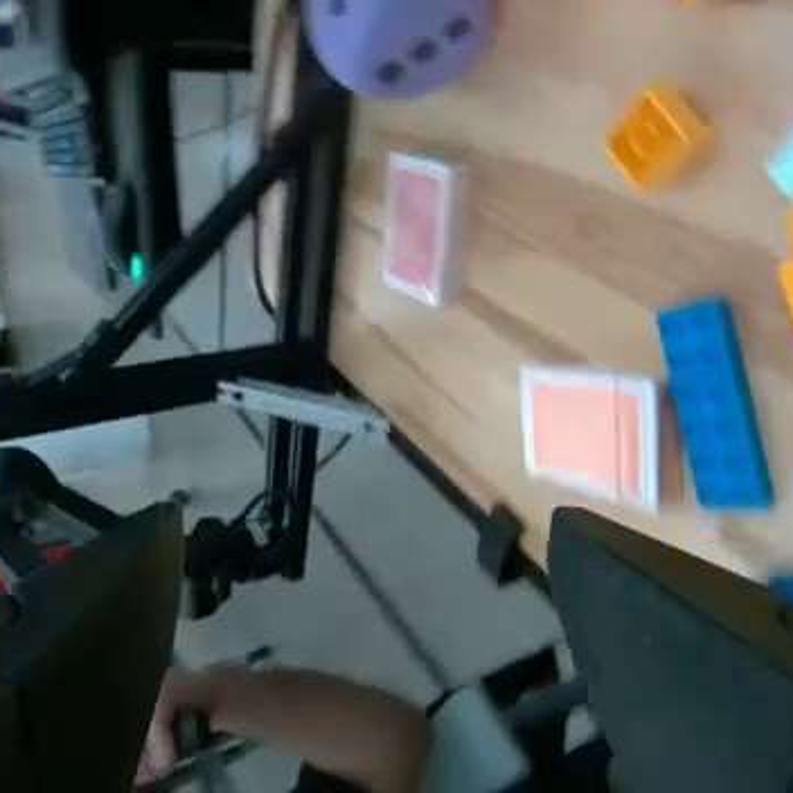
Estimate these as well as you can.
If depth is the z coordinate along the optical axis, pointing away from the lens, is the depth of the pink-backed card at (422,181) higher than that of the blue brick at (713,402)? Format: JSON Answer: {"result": "yes"}
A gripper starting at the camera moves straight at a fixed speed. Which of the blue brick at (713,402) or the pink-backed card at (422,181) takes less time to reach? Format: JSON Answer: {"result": "the blue brick"}
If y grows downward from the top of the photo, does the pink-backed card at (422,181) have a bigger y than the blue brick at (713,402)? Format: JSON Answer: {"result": "no"}
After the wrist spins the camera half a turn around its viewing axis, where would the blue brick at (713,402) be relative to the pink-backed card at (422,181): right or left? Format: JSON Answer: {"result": "left"}
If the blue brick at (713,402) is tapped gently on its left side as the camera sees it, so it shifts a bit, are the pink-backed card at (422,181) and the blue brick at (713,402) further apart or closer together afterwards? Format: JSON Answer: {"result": "further apart"}
